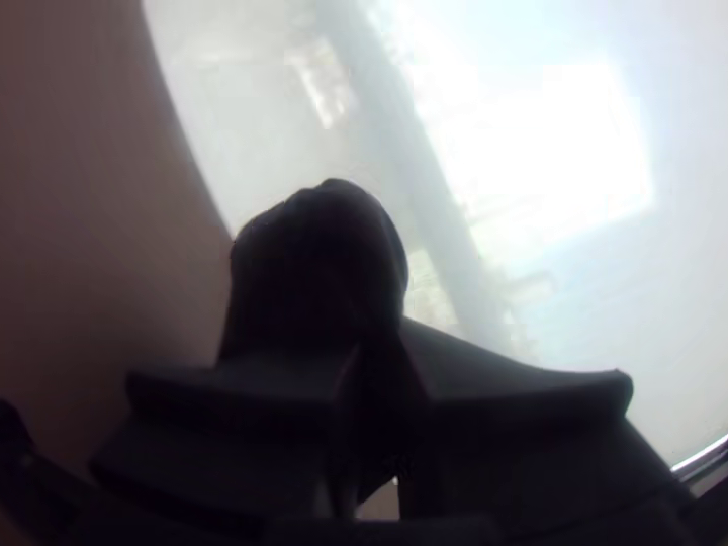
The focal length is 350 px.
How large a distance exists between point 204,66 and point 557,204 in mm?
458

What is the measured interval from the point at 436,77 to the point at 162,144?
0.300 meters

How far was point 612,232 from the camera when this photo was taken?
348mm

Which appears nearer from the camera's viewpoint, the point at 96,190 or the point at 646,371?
the point at 96,190

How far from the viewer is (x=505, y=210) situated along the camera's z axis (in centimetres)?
37.7

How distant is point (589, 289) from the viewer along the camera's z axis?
0.382 meters

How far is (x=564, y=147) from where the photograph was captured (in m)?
0.332

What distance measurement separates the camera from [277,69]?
37.9 centimetres

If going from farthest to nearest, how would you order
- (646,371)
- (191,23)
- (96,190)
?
(646,371)
(191,23)
(96,190)

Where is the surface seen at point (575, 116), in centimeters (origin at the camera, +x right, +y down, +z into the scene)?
(24.4, -17.4, 31.6)

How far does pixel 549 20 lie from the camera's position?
283 mm

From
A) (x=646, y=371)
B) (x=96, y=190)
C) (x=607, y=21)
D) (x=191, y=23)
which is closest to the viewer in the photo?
(x=96, y=190)

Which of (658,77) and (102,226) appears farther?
(658,77)

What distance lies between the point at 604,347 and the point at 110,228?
1.893 ft

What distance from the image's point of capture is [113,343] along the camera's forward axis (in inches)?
6.86

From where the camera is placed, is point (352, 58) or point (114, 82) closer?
point (114, 82)

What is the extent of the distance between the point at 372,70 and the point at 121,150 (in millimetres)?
292

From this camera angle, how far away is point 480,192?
1.237 ft

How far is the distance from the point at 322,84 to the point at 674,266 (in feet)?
1.754

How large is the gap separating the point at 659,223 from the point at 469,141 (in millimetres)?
280

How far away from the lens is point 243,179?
35.6 cm

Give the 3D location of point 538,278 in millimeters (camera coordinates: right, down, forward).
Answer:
(216, 11, 396)

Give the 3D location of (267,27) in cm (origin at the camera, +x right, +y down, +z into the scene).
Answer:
(-13.5, -32.1, 36.6)
